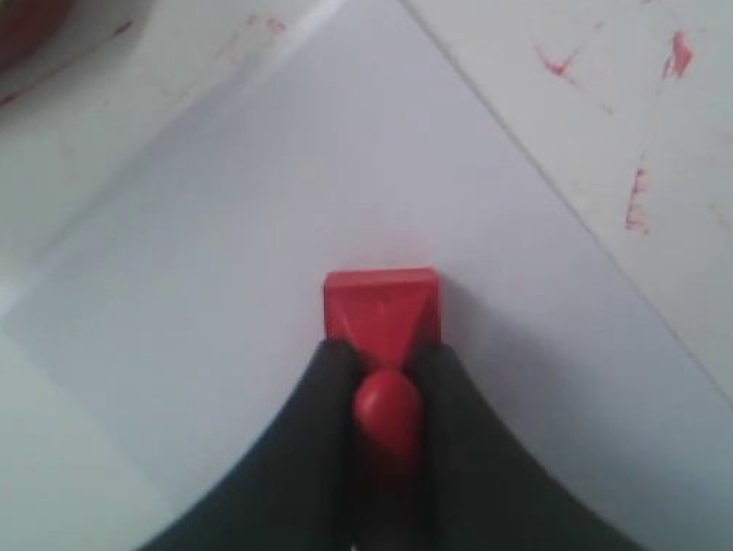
Operator: Depth-wise, which is further back, the red stamp at (380, 311) or the white paper at (268, 243)?
Robot: the white paper
Operator: I'd like the distance from the camera to the spot at pixel (719, 136).
Robot: 13.5 cm
Operator: depth from camera for the spot at pixel (490, 284)
Robot: 14.1 cm
Operator: closer to camera: the spot at pixel (417, 490) or the spot at pixel (120, 454)?
Robot: the spot at pixel (417, 490)
